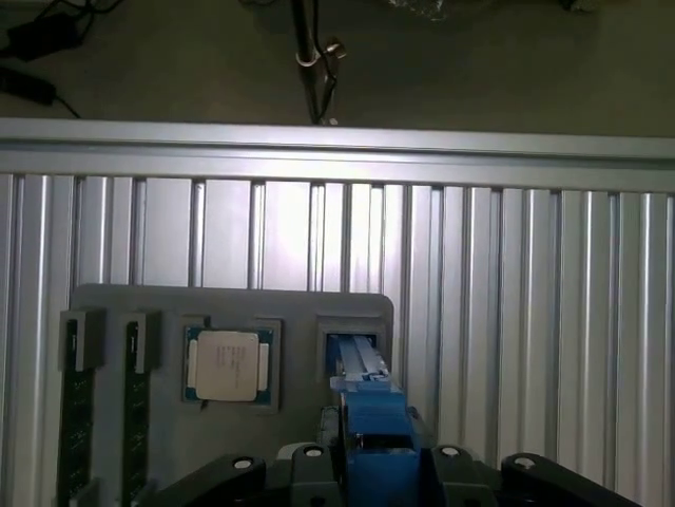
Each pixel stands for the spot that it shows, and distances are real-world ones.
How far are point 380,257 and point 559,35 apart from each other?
3.900 ft

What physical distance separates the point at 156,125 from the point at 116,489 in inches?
9.23

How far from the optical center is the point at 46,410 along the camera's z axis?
10.58 inches

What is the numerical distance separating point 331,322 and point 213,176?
12.5cm

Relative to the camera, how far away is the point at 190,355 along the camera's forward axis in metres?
0.251

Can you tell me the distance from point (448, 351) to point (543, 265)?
0.283 ft

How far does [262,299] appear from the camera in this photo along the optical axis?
0.265 meters

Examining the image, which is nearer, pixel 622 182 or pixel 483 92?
pixel 622 182

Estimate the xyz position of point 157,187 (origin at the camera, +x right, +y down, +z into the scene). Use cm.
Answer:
(-11.9, -4.7, 27.5)

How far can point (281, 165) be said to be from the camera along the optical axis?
0.276 metres

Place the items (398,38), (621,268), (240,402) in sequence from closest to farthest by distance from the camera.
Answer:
1. (240,402)
2. (621,268)
3. (398,38)

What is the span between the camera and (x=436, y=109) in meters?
1.090

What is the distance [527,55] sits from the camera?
1111 millimetres

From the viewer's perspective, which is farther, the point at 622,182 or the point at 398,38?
the point at 398,38

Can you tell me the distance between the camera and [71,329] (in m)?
0.241

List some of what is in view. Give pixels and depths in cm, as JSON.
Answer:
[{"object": "small square silver chip", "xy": [227, 364], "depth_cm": 25.0}]

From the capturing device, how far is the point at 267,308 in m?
0.265

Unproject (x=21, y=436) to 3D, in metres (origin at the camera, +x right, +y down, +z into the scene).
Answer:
(-0.206, 0.116, 0.268)
